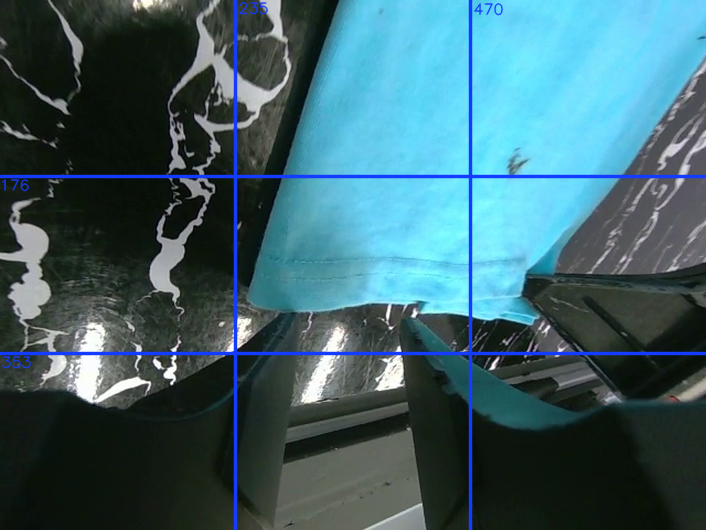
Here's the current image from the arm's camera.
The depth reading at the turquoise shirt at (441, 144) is 0.15 metres.
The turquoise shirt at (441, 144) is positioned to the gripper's right.
